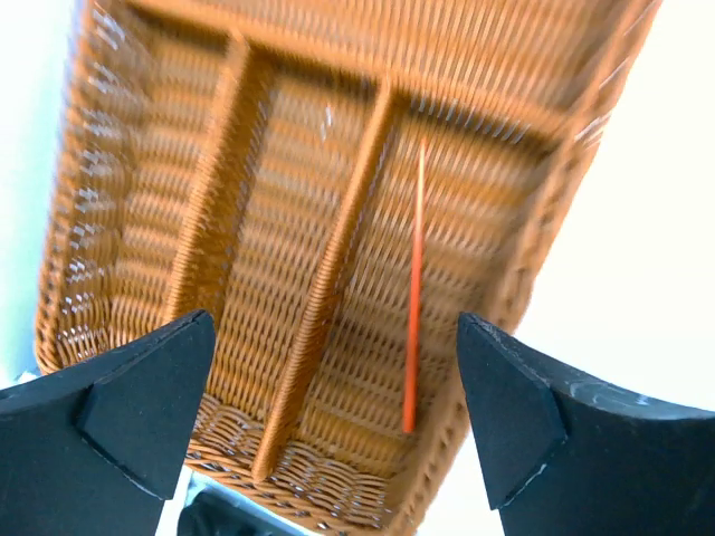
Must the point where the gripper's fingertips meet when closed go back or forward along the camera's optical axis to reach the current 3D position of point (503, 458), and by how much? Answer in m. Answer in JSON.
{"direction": "back", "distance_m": 0.046}

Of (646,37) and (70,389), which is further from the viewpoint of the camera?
(646,37)

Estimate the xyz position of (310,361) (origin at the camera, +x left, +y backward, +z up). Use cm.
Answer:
(2.5, -28.5, -5.8)

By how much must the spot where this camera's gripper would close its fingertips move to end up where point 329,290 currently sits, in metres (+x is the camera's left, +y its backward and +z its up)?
(0.006, -0.108, 0.006)

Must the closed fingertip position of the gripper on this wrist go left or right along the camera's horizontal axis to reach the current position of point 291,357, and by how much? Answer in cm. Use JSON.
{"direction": "left", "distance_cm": 2.9}

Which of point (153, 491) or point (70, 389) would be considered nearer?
point (70, 389)

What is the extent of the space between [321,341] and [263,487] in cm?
10.1

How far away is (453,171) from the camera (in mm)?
264

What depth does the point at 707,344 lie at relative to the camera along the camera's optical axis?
252mm

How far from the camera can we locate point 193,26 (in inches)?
9.75

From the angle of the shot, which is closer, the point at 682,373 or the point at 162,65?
the point at 682,373

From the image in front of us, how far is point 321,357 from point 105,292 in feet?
0.593

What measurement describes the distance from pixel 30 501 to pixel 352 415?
0.257 meters

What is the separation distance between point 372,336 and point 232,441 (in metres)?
0.124

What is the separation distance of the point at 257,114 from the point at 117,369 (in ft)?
0.709

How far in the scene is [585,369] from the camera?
0.898ft

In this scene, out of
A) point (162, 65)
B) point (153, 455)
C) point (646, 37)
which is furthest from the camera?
point (162, 65)

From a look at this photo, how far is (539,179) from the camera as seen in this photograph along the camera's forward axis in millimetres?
227

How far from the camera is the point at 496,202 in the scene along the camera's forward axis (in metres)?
0.260

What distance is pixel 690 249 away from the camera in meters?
0.245

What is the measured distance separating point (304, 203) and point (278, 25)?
0.368ft

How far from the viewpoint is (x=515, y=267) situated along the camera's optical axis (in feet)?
0.702

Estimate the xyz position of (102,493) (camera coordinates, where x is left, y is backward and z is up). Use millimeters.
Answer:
(48, -85, -43)

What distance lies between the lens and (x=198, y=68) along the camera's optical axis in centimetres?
29.3

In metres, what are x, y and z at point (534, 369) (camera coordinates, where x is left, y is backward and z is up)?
(-0.039, -0.093, -0.021)

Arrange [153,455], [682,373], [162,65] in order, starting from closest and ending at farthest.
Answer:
[153,455], [682,373], [162,65]

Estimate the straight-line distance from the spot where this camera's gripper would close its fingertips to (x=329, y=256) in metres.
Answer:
0.094
